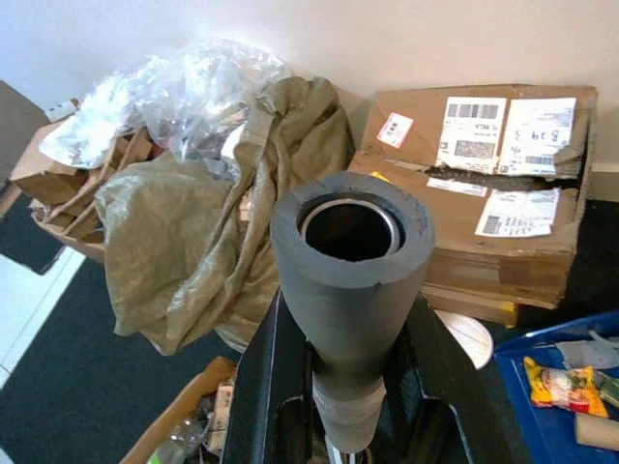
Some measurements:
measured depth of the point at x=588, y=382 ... 634 millimeters.
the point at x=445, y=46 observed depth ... 625 millimeters.
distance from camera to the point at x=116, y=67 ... 1016 millimeters.
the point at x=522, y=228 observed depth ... 549 millimeters.
